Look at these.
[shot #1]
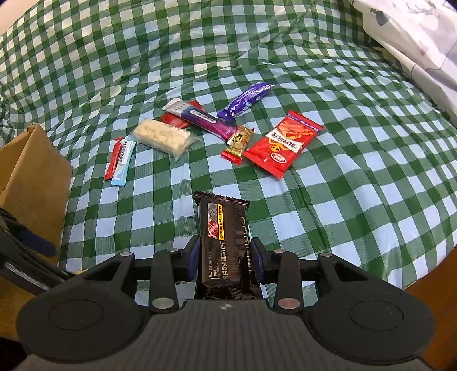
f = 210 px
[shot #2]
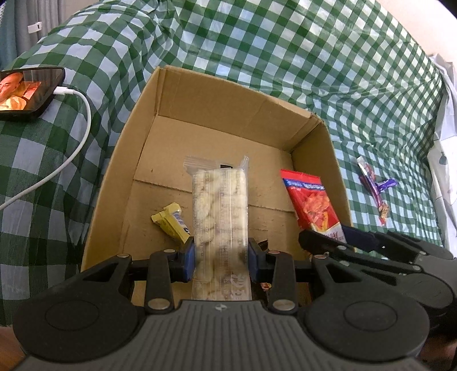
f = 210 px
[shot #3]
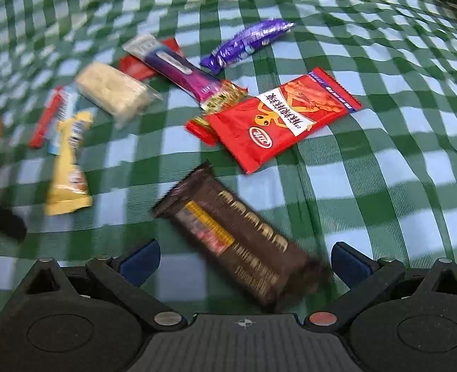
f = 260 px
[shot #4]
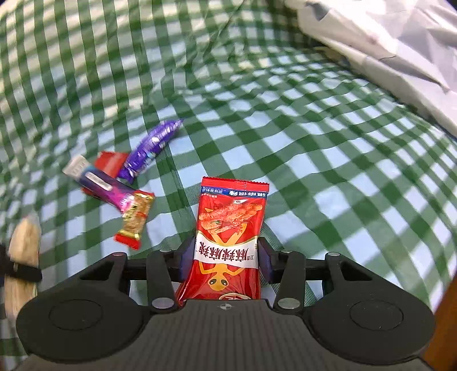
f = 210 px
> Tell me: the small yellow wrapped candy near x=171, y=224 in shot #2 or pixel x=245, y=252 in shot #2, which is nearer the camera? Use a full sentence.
Of the small yellow wrapped candy near x=171, y=224 in shot #2 and pixel x=245, y=252 in shot #2, the shallower in depth is pixel x=245, y=252 in shot #2.
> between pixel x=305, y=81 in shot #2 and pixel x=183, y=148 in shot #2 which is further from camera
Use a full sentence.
In terms of distance to the camera, between pixel x=305, y=81 in shot #2 and pixel x=183, y=148 in shot #2 the larger belongs to pixel x=305, y=81 in shot #2.
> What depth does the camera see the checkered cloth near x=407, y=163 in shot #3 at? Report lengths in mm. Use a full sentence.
From where the picture was taken, the checkered cloth near x=407, y=163 in shot #3 is about 187 mm away.
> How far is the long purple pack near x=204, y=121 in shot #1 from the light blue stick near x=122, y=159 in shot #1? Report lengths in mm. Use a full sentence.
The Euclidean distance from the long purple pack near x=204, y=121 in shot #1 to the light blue stick near x=122, y=159 in shot #1 measures 152 mm.
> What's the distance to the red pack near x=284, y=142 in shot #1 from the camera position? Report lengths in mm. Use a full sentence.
From the look of it, the red pack near x=284, y=142 in shot #1 is 296 mm from the camera.
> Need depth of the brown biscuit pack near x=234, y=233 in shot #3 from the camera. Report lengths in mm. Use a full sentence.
The brown biscuit pack near x=234, y=233 in shot #3 has a depth from the camera of 165 mm.
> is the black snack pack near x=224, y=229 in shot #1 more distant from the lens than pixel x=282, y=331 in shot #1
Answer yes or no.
yes
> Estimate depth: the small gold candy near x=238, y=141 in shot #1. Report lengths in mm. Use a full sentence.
The camera is separated from the small gold candy near x=238, y=141 in shot #1 by 308 mm.
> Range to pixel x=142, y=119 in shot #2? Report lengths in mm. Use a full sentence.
Pixel x=142, y=119 in shot #2 lies at roughly 253 mm from the camera.
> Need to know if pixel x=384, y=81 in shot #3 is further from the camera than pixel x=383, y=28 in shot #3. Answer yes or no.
no
